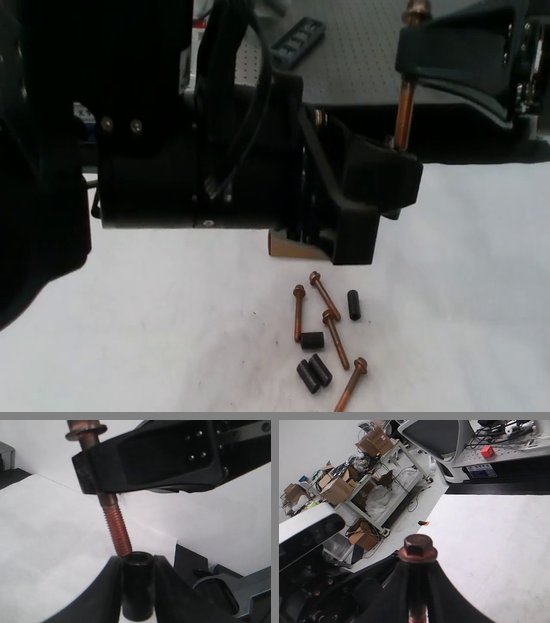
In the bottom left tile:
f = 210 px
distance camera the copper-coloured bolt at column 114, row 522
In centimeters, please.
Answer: Estimated at 11.3cm.
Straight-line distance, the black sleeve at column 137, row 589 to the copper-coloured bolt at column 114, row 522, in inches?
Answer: About 1.4in.
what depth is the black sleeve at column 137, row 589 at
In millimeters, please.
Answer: About 104mm from the camera.
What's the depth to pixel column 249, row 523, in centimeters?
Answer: I'd say 62.6cm.
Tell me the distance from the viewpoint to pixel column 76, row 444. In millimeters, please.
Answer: 655mm or so.
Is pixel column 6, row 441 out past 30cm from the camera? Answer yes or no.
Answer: Yes.
